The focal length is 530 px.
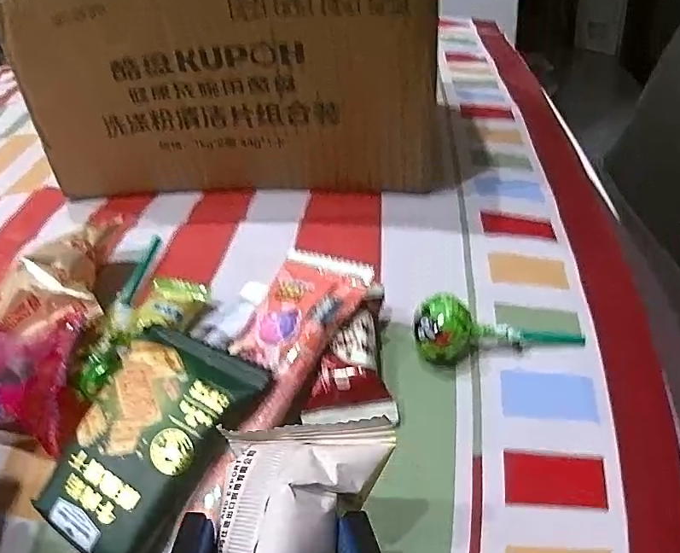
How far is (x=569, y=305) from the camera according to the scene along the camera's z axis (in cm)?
23.1

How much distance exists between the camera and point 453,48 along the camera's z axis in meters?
0.52

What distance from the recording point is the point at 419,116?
0.26 metres

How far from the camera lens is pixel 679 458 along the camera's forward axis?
0.557ft

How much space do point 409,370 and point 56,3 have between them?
24.9cm

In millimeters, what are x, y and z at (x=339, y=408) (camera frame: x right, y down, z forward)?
(0, 46, 182)

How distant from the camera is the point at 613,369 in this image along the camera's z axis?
203 millimetres

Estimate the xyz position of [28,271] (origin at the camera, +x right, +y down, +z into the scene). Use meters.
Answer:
(-0.137, -0.007, 0.205)

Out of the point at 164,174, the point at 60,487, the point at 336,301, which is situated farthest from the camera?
the point at 164,174

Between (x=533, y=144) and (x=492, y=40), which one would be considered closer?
(x=533, y=144)

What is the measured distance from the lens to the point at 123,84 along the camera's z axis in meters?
0.26

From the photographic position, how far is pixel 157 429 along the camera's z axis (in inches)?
6.12

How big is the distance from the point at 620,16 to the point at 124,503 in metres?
3.72

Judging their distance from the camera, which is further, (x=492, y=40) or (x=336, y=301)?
(x=492, y=40)

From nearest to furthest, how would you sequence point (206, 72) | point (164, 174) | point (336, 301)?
point (336, 301), point (206, 72), point (164, 174)

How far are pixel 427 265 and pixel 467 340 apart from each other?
0.06m

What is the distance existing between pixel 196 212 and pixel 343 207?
3.25 inches

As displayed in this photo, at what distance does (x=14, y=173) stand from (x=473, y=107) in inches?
14.42

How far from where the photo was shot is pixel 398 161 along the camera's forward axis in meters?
0.28

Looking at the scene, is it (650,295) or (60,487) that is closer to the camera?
(60,487)

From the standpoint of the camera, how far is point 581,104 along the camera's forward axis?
7.470ft

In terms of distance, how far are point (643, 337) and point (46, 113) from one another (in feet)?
1.11

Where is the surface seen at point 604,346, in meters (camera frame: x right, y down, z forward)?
(0.118, 0.025, 0.213)
